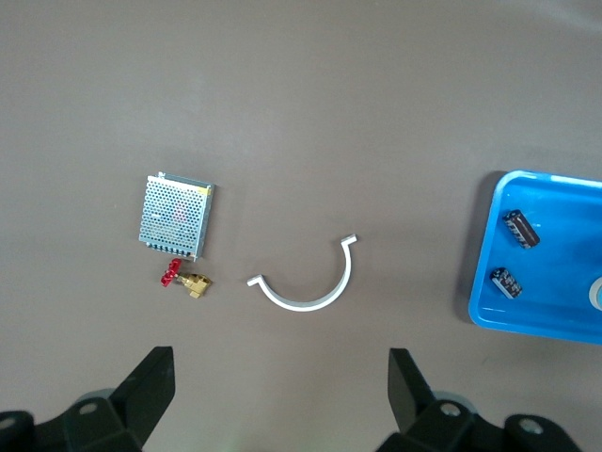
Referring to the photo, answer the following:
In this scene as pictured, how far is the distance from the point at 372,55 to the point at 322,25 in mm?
91

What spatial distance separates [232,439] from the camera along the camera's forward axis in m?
0.689

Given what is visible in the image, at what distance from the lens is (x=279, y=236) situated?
626 millimetres

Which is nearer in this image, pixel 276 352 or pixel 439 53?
pixel 439 53

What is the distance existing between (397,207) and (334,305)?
0.201 m

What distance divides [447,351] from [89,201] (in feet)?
2.236

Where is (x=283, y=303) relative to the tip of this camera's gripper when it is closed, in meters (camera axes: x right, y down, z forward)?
(-0.024, 0.063, 0.456)

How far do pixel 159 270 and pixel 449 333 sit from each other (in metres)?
0.524

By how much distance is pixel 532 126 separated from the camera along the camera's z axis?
58.1cm

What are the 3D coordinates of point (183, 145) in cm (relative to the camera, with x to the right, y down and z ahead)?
(-20.1, -14.1, 60.8)

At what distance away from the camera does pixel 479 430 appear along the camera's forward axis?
0.330 feet

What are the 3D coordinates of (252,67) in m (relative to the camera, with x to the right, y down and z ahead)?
(-0.083, -0.262, 0.584)

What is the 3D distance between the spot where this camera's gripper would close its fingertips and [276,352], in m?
0.521

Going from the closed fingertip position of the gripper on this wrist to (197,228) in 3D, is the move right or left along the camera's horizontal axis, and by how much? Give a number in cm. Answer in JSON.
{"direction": "left", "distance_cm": 16.4}

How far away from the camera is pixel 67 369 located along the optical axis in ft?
2.229

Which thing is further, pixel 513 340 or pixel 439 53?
pixel 513 340

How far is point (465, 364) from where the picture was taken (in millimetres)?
649

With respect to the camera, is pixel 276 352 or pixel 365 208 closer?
pixel 365 208

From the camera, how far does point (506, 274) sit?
1.940 feet

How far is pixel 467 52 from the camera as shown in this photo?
22.36 inches

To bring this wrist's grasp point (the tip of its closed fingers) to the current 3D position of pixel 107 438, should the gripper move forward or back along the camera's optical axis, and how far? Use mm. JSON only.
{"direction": "back", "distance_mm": 79}

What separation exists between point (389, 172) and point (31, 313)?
0.691m

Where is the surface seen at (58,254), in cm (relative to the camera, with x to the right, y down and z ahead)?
(-43.8, 4.4, 64.5)

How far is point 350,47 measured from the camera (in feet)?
1.883

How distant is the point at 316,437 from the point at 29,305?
22.99 inches
